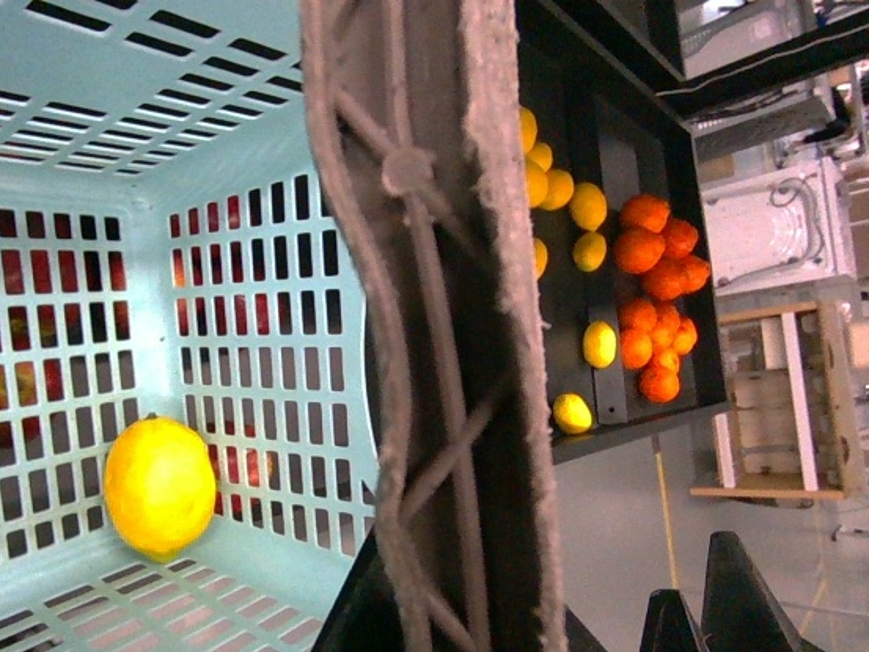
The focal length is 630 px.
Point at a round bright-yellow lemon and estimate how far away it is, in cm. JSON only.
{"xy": [159, 484], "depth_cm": 27.0}
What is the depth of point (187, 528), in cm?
28.2
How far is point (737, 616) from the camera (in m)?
0.280
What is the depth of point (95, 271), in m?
0.301
